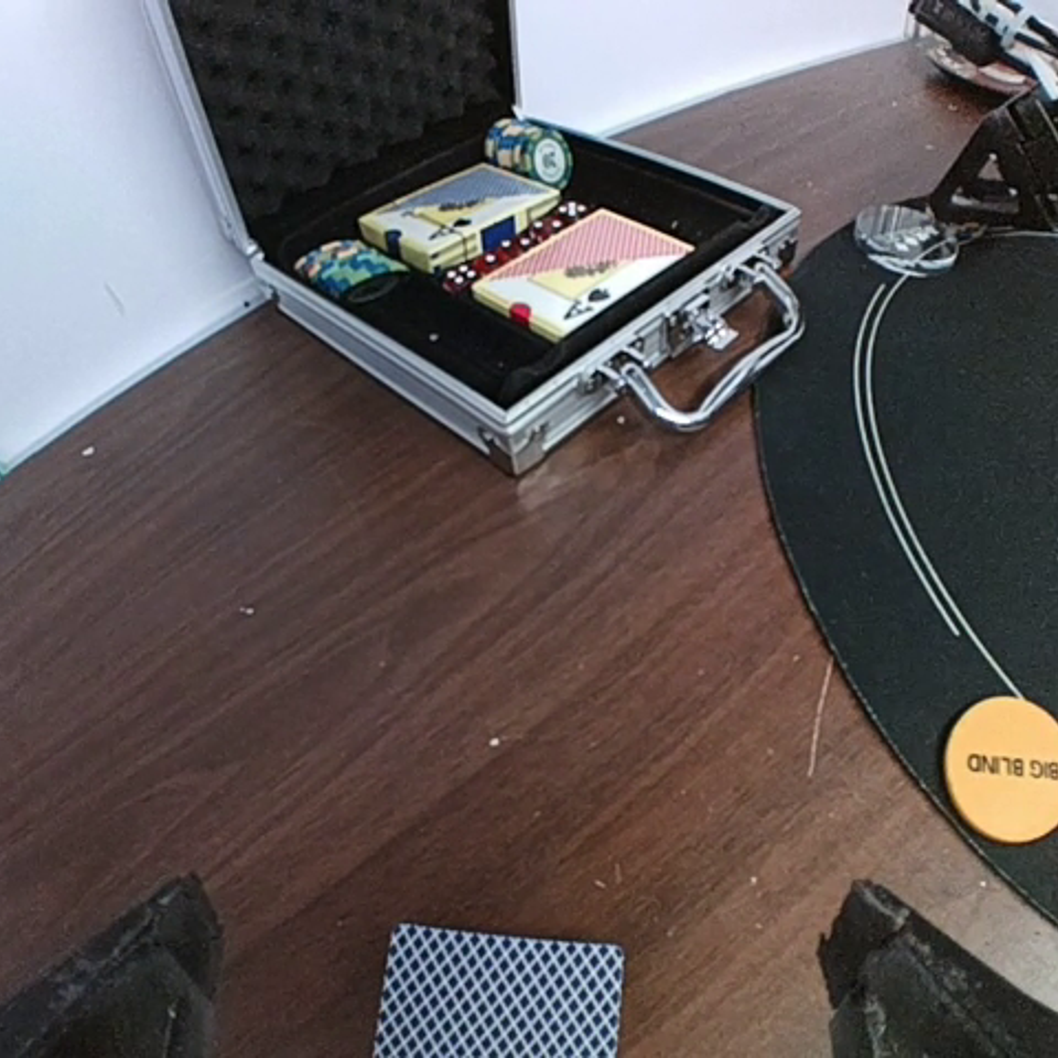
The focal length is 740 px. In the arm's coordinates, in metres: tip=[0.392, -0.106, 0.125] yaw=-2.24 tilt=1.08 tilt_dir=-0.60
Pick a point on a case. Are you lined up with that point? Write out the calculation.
Case: at (325, 109)
Spot straight below the gripper: (572, 980)
Gap right in the picture ≈ -0.106 m
Gap up in the picture ≈ 0.382 m
Picture right, in the arm's axes = (cos(yaw), sin(yaw)) = (cos(-2.24), sin(-2.24)) = (-0.620, -0.784)
Picture up, in the arm's axes = (-sin(yaw), cos(yaw)) = (0.784, -0.620)
Move = gap right * picture right + gap up * picture up = -0.106 * (-0.620, -0.784) + 0.382 * (0.784, -0.620) = (0.365, -0.154) m
New position = tip + move = (0.392, -0.106) + (0.365, -0.154) = (0.757, -0.260) m
Length of the move = sqrt(0.365^2 + (-0.154)^2) = 0.396 m
Lined up (within 0.02 m)? 0.396 >= 0.02, so no
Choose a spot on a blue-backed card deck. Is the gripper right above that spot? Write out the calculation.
Blue-backed card deck: at (472, 210)
Spot straight below the gripper: (572, 980)
Gap right in the picture ≈ -0.035 m
Gap up in the picture ≈ 0.349 m
Picture right, in the arm's axes = (cos(yaw), sin(yaw)) = (cos(-2.24), sin(-2.24)) = (-0.620, -0.784)
Picture up, in the arm's axes = (-sin(yaw), cos(yaw)) = (0.784, -0.620)
Move = gap right * picture right + gap up * picture up = -0.035 * (-0.620, -0.784) + 0.349 * (0.784, -0.620) = (0.295, -0.189) m
New position = tip + move = (0.392, -0.106) + (0.295, -0.189) = (0.687, -0.295) m
Length of the move = sqrt(0.295^2 + (-0.189)^2) = 0.350 m
Lined up (within 0.02 m)? 0.350 >= 0.02, so no
